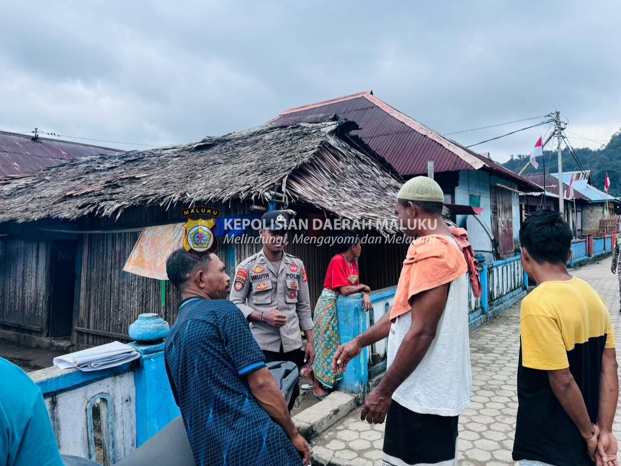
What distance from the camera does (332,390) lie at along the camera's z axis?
14.8 ft

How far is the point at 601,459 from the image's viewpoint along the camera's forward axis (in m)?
1.70

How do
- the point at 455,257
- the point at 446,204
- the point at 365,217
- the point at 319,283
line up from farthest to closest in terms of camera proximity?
the point at 446,204 > the point at 319,283 > the point at 365,217 > the point at 455,257

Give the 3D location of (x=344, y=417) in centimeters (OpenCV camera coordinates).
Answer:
(36, 192, 414)

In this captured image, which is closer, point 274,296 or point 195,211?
point 274,296

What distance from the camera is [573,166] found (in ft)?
162

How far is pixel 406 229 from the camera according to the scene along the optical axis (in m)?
2.16

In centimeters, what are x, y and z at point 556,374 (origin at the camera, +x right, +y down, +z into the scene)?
(100, 58, 162)

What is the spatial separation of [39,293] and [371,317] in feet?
26.0

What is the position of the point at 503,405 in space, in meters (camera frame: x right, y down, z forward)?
(2.10, 1.86, 4.31)

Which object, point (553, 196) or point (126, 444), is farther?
point (553, 196)

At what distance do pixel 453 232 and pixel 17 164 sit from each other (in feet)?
60.0

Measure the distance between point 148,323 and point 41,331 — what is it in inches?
306

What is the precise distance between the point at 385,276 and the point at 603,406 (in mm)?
6220

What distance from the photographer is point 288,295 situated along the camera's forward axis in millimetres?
3511

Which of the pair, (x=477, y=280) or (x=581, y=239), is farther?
(x=581, y=239)

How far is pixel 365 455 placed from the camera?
11.1 feet

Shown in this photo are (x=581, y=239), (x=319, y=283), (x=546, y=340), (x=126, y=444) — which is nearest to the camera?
(x=546, y=340)

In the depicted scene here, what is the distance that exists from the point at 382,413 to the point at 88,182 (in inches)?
345

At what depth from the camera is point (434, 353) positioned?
6.28 ft

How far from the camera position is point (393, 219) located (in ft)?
19.2

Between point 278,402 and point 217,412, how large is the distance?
0.28 meters

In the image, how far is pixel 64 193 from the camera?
26.0 feet
